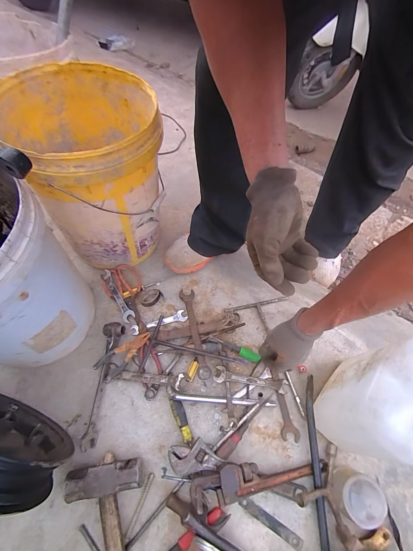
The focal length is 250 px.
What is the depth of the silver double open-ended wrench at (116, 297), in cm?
67.7
